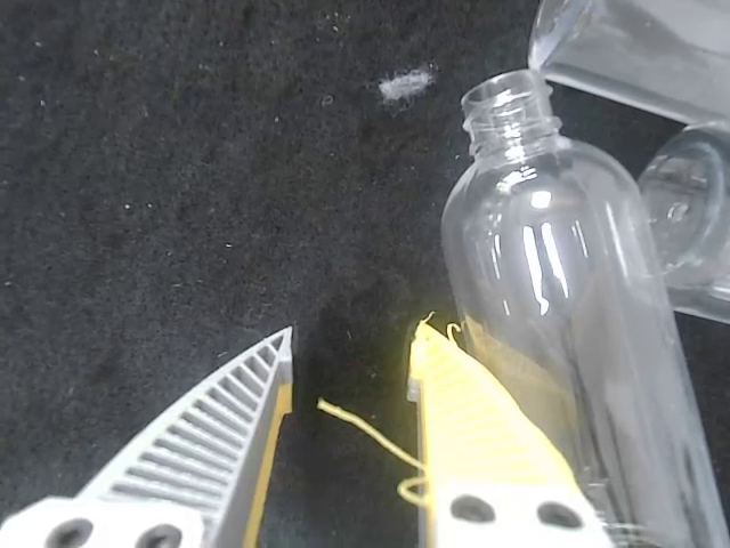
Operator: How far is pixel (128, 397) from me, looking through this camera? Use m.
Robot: 0.154
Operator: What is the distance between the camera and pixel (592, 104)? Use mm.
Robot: 150
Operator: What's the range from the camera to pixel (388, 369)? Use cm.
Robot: 15.2
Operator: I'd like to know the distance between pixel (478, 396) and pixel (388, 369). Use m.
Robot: 0.049
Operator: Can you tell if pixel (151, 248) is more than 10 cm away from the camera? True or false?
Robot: True.
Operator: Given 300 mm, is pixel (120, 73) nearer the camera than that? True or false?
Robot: True.
